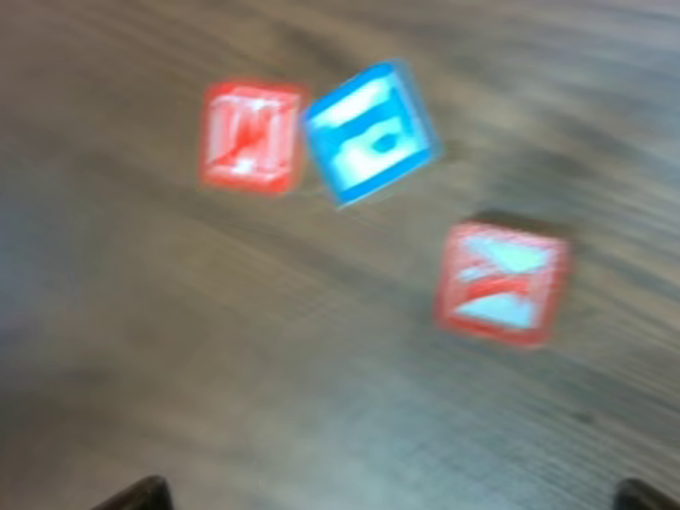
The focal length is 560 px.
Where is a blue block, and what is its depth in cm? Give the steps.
Location: (367, 132)
Endpoints: (343, 84), (394, 181)
Span in pixels = sqrt((394 - 343)**2 + (181 - 84)**2) = 110 px
Actual span ~ 3.0 cm
Distance from the camera = focal length * actual span / span in pixels = 560 * 3.0 / 110 = 15.3 cm
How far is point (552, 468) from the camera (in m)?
0.185
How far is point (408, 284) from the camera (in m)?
0.188
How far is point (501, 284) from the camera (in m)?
0.146
